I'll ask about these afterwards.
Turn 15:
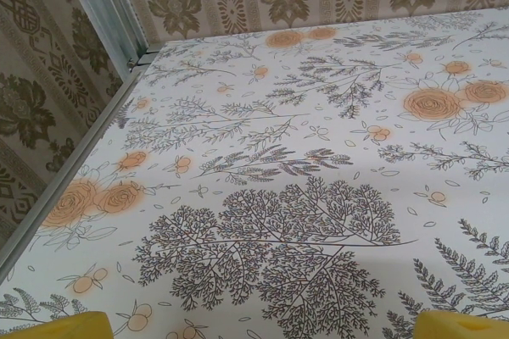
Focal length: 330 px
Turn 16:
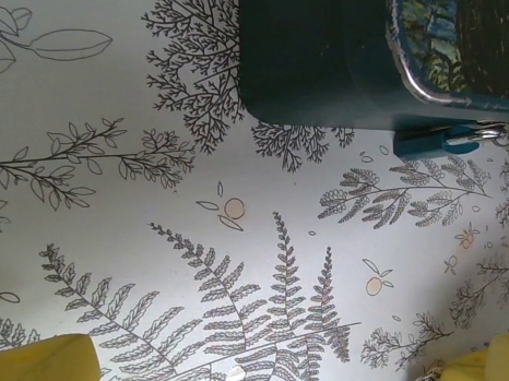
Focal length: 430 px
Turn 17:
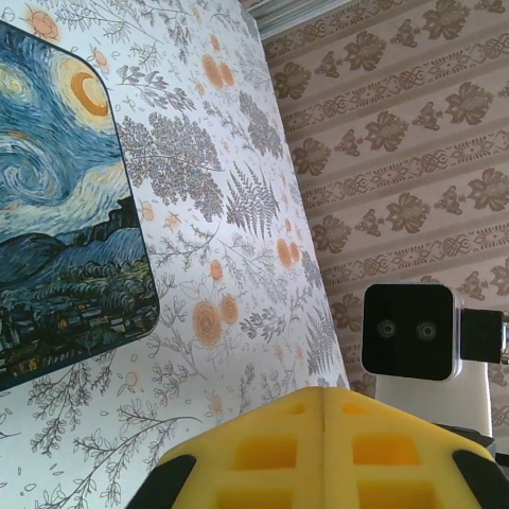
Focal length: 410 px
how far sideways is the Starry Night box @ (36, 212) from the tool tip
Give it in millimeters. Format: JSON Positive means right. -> {"right_mm": -101}
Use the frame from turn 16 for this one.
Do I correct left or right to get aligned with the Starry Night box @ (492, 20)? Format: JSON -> {"result": "right"}
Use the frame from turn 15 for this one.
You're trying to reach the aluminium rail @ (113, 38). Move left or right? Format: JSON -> {"result": "left"}
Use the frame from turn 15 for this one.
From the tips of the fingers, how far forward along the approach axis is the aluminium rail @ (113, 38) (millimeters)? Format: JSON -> {"result_mm": 393}
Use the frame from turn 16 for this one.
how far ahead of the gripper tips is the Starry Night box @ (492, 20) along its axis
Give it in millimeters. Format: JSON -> {"result_mm": 36}
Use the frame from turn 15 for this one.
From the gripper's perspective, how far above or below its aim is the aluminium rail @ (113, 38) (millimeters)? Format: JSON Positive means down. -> {"down_mm": -80}
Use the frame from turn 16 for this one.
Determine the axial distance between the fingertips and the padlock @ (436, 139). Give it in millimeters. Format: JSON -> {"result_mm": 88}
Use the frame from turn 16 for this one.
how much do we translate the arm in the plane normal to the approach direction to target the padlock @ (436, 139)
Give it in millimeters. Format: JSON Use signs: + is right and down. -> {"right_mm": 51, "down_mm": -19}
